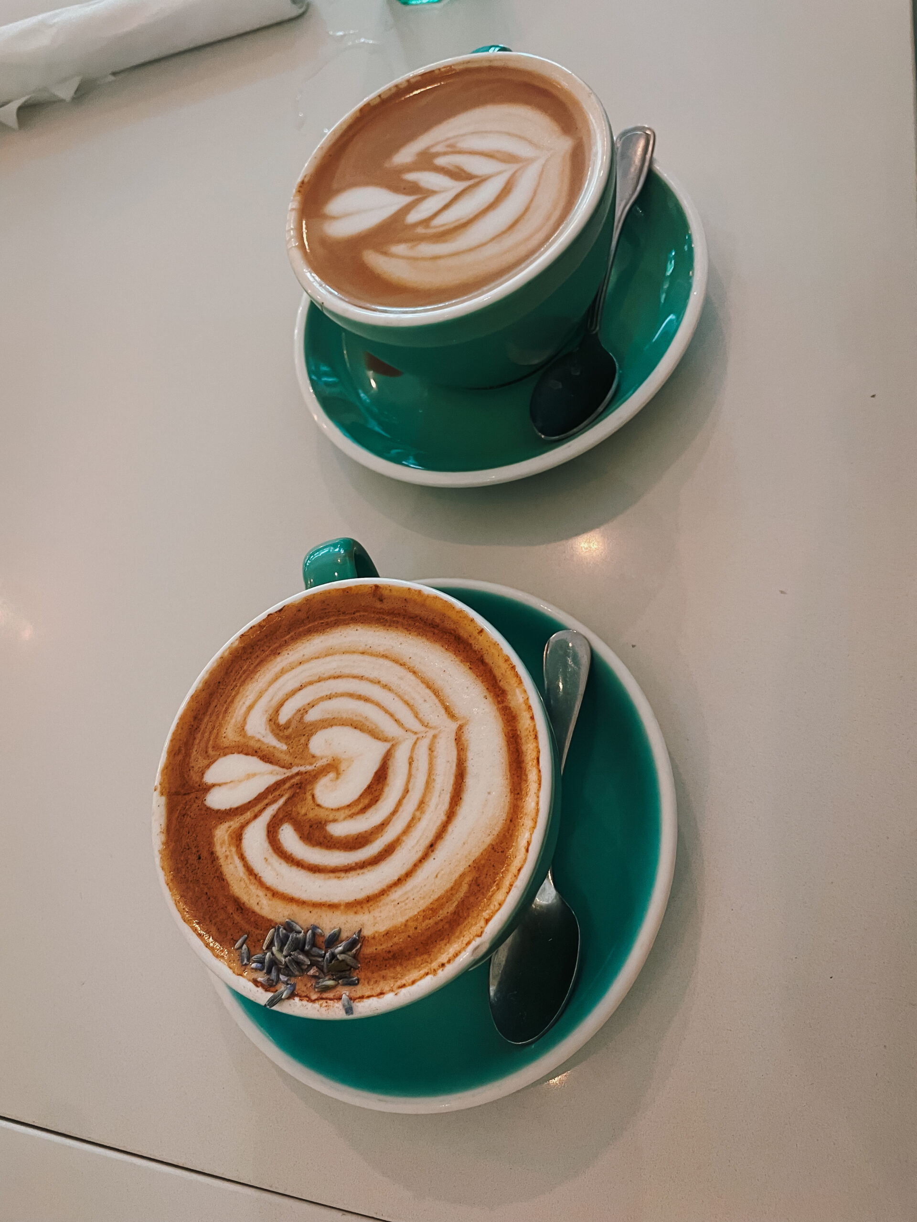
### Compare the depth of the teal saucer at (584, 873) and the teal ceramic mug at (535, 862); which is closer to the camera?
The teal ceramic mug is in front.

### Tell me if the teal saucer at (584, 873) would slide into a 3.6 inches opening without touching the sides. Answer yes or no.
no

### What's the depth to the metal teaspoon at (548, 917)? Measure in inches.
About 10.5 inches.

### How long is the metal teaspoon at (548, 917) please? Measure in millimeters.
About 120 millimeters.

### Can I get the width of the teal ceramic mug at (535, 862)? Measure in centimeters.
10.8 centimeters

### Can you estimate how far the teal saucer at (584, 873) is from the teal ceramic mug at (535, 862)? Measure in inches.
The distance is about 1.8 inches.

